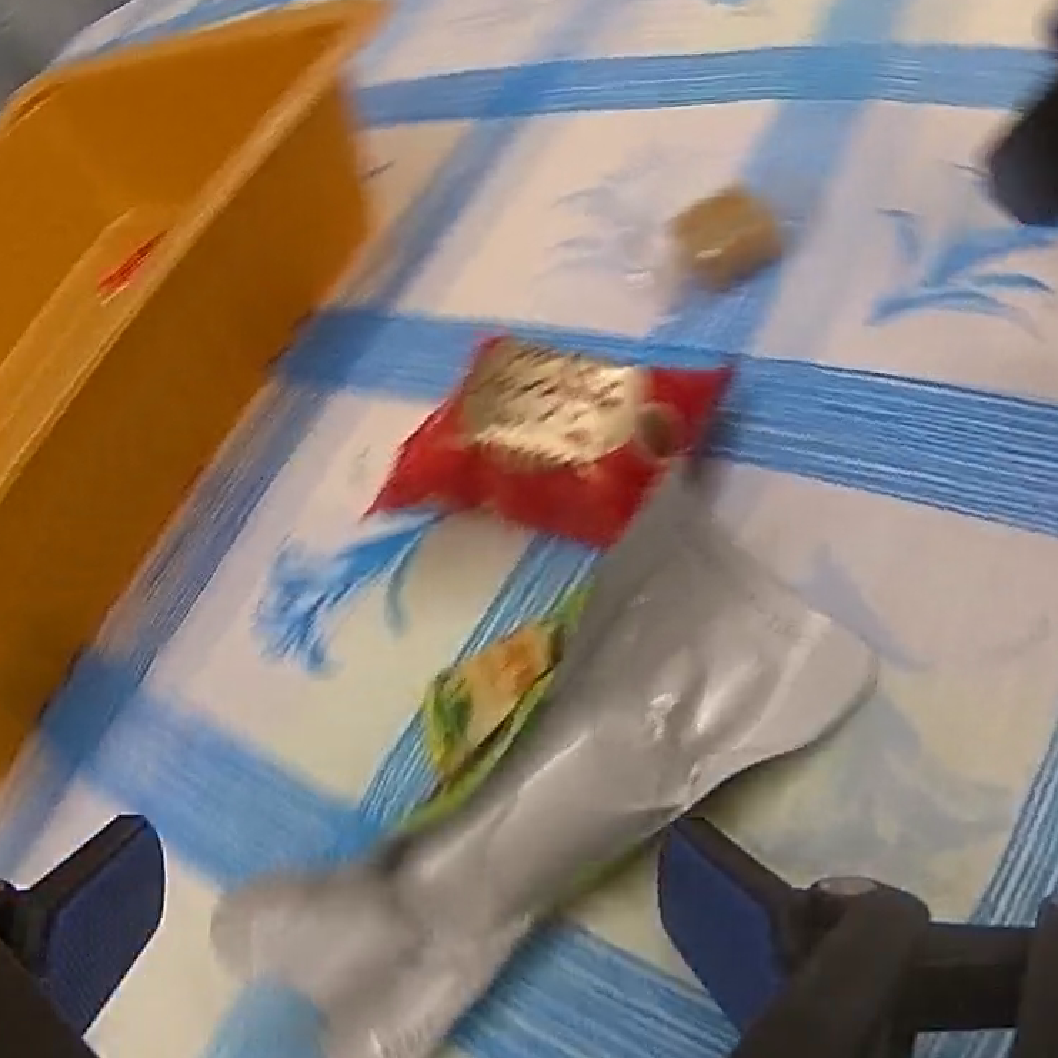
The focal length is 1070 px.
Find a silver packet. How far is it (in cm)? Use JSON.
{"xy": [586, 760], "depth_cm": 15.7}
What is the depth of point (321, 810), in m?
0.205
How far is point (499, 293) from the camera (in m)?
0.265
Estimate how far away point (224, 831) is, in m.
0.215
